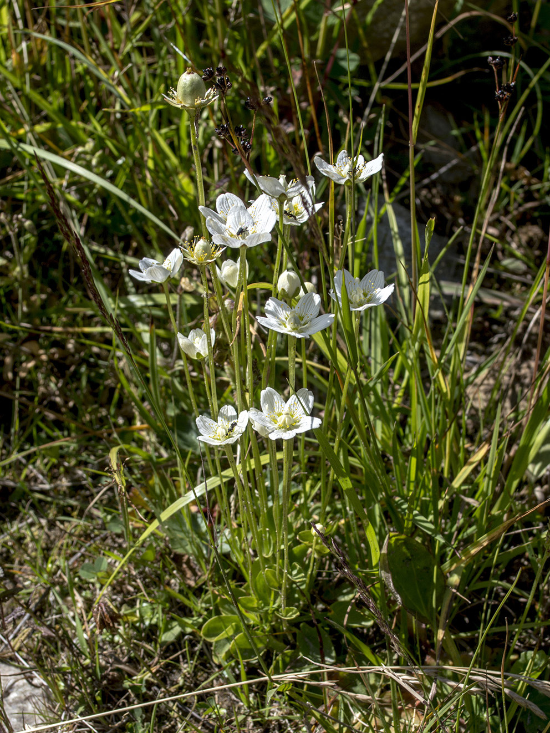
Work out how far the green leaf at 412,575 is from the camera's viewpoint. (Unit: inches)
12.5

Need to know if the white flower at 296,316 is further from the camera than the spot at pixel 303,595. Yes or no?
No

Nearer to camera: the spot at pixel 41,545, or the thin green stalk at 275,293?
thin green stalk at 275,293

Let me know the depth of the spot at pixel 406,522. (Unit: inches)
12.7

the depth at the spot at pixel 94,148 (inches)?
18.2

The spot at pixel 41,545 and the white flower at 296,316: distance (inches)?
7.7

